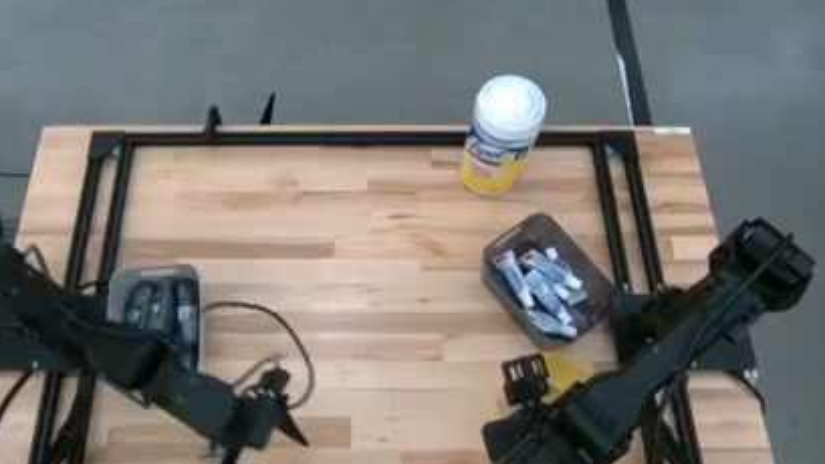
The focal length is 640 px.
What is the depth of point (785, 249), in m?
0.649
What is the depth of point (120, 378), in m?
0.716
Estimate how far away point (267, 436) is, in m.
0.735
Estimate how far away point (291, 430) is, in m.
0.830
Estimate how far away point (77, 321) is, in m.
0.704
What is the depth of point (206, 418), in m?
0.683
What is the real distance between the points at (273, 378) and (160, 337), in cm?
15.5
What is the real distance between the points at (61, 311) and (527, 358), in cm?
55.9
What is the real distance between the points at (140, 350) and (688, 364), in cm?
57.6
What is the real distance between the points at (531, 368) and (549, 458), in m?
0.160
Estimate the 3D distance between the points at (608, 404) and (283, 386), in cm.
38.6
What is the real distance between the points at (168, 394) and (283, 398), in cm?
16.9
